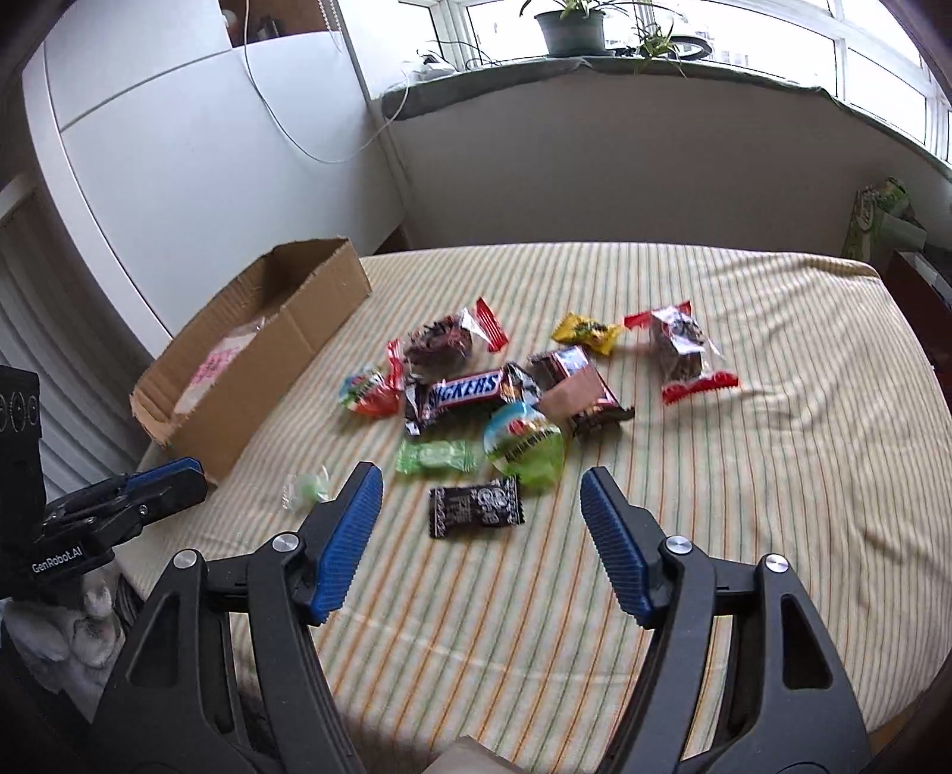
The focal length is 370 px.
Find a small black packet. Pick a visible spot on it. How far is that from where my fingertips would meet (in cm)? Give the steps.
Where the fingertips would meet: at (481, 478), depth ≈ 12.9 cm
Small black packet: at (476, 508), depth ≈ 17.9 cm
Forward = object depth − fingertip depth = 17.9 − 12.9 = 5.0 cm
Right of the fingertips ≈ -0.2 cm
Down from the fingertips ≈ 3.0 cm
Distance = √(forward² + right² + down²) = √(5.0² + (-0.2)² + 3.0²) = 5.8 cm
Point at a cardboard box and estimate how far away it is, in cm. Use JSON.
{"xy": [286, 340], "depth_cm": 27.6}
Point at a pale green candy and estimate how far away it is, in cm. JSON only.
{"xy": [307, 486], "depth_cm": 21.6}
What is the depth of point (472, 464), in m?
0.203
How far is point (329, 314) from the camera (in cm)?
31.7
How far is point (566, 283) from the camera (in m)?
0.302
